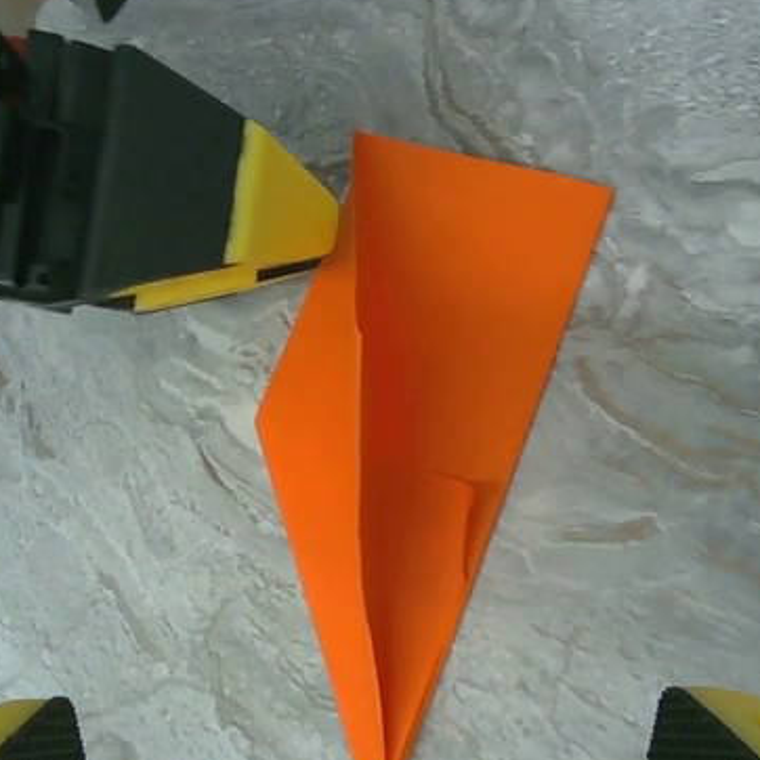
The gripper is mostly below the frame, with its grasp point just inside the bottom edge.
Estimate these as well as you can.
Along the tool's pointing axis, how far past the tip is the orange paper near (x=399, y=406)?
about 0.155m
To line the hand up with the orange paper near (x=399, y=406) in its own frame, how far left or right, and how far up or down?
right: 0.012m, down: 0.028m
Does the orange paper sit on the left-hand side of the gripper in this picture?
no
